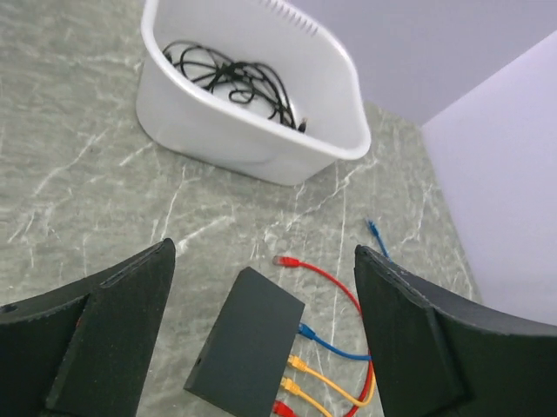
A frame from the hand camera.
Prompt: What is the distance between the camera and pixel (423, 20)?
Response: roughly 693 mm

Prompt: distance pixel (385, 367) and pixel (377, 90)
Response: roughly 863 mm

Prompt: What's the range from the camera to pixel (77, 106)?
Response: roughly 440 mm

Prompt: I want to know how far pixel (387, 200) is from pixel (77, 106).
Response: roughly 598 mm

Prompt: Which one's further back, pixel (387, 200) or pixel (235, 290)?
Response: pixel (387, 200)

Prompt: Find the real distance, not the image one, between pixel (217, 347) and pixel (235, 290).
Response: roughly 71 mm

Prompt: Is pixel (217, 347) less than 180 mm away from where the picture was taken? Reply YES or NO.
Response: NO

